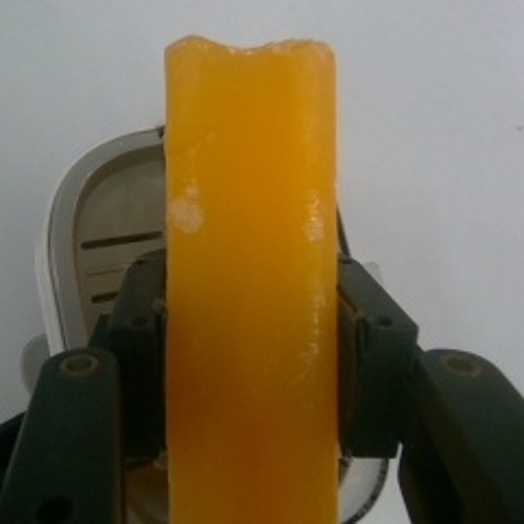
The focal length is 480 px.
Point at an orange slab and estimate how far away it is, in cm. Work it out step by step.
Position in the image: (252, 287)
Opposite edges: (167, 281), (338, 279)
Apparent size = sqrt((338 - 167)^2 + (281 - 279)^2) = 171 px
Real size: about 2.9 cm
Distance from the camera = focal length * real size / apparent size = 480 * 2.9 / 171 = 8.1 cm
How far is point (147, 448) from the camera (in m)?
0.079
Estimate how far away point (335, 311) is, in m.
0.081
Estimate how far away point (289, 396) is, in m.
0.077
